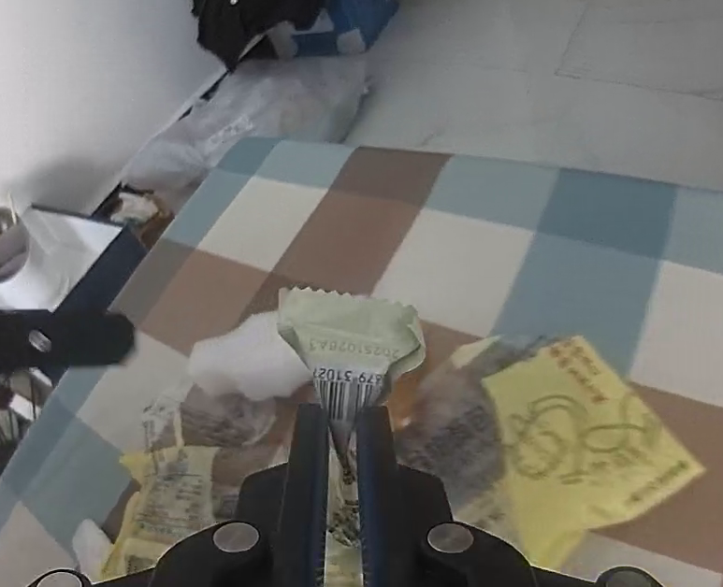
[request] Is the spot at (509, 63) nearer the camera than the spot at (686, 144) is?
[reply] No
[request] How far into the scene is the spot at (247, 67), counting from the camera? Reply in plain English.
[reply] 112.2 cm from the camera.
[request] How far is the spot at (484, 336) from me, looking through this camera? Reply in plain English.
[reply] It's 24.6 cm away.
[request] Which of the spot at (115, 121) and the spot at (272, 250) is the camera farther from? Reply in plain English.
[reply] The spot at (115, 121).
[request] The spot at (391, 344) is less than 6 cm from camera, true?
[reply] No
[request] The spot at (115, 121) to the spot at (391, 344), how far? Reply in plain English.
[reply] Best guess: 111.4 cm.
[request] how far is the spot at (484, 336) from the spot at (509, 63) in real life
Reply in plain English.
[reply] About 97.9 cm.
